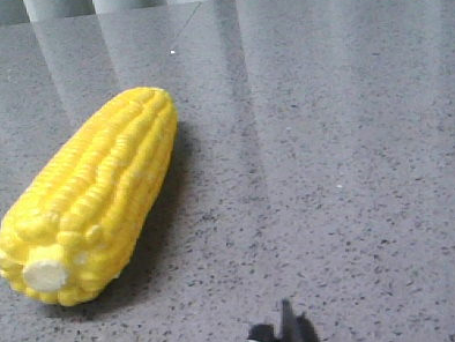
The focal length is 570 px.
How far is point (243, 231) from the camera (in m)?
0.262
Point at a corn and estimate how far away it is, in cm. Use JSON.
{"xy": [65, 240], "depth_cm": 20.6}
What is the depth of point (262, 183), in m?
0.298
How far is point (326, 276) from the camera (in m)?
0.227
